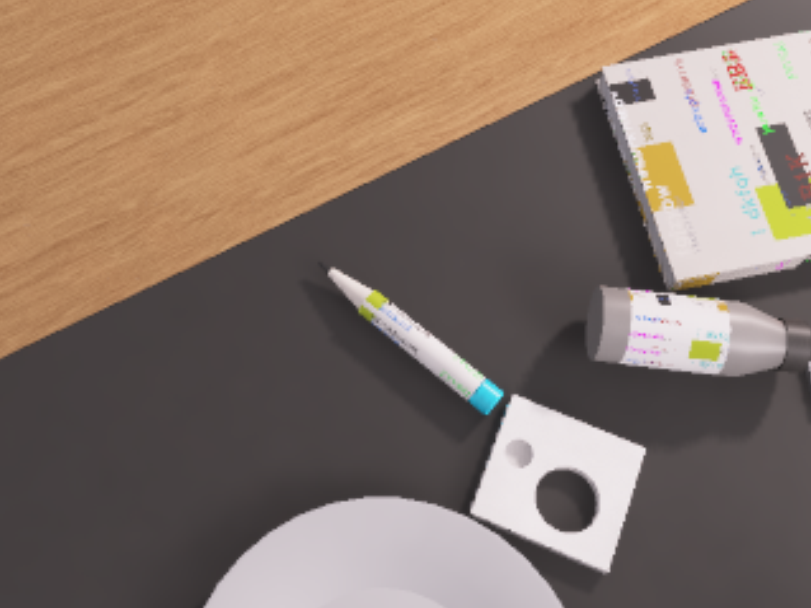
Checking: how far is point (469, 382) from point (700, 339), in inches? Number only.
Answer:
5.1
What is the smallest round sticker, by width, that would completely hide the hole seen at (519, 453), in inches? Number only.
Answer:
0.6
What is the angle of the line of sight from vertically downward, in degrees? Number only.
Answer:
19
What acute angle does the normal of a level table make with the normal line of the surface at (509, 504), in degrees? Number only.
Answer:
0
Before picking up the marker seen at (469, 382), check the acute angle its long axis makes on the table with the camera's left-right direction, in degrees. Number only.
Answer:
39
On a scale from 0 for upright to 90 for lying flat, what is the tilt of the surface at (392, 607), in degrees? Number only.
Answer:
90
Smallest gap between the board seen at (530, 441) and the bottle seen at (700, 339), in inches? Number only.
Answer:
1.4
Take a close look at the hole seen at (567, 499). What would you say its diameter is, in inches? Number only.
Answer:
1.4
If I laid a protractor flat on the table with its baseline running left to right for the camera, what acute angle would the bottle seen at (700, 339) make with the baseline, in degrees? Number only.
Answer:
5
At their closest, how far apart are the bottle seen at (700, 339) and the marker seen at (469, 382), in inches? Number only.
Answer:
2.1
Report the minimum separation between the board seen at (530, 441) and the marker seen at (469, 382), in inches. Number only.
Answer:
0.2
